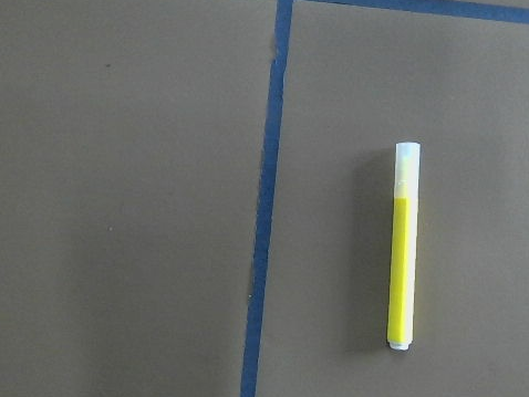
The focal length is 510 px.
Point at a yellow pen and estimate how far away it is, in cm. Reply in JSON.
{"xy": [402, 246], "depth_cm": 33.0}
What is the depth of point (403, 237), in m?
0.330
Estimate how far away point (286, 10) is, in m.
0.336
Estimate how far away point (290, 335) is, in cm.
33.9
